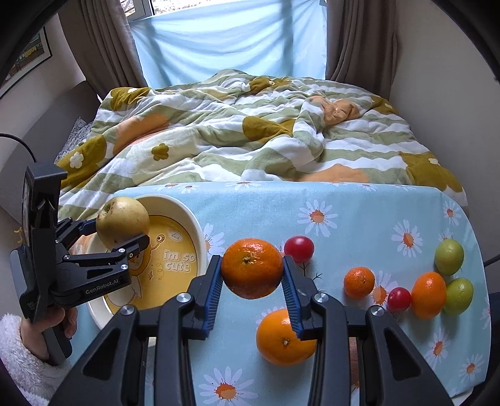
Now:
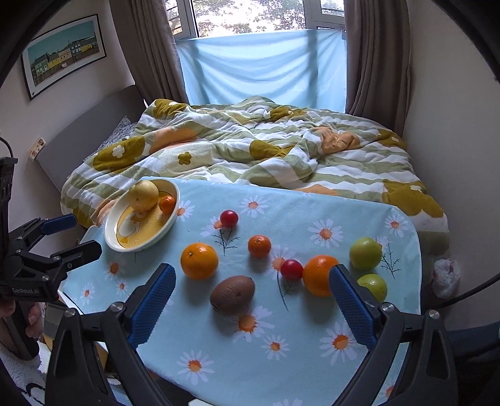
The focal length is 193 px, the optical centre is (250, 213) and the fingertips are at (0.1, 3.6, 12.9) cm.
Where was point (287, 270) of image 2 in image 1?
[397, 304]
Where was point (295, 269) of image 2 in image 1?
[406, 299]
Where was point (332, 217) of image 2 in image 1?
[405, 216]
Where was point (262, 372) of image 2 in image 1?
out of view
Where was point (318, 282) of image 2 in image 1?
[433, 307]
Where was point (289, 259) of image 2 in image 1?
[393, 287]
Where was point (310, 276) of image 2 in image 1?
[423, 302]
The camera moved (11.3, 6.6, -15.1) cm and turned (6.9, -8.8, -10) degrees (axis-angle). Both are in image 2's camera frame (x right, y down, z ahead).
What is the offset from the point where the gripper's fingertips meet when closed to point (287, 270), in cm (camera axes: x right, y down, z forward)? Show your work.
Same point in image 1: (397, 304)
Lens distortion: too large to triangulate
Depth by eye ≈ 26.0 cm
Right of the camera ≈ 5.1 cm
Down from the camera ≈ 8.1 cm
Offset = (right, down, depth) − fingertips = (5.1, 8.1, 26.0) − (0.1, 3.6, 12.9) = (5.0, 4.5, 13.1) cm
Between the fingers? no
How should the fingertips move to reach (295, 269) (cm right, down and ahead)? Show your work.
Same point in image 1: (406, 299)
Lens distortion: too large to triangulate
Depth by eye ≈ 25.7 cm
Right of the camera ≈ 6.3 cm
Down from the camera ≈ 7.8 cm
Offset = (right, down, depth) − fingertips = (6.3, 7.8, 25.7) − (0.1, 3.6, 12.9) = (6.2, 4.2, 12.8) cm
Between the fingers? no
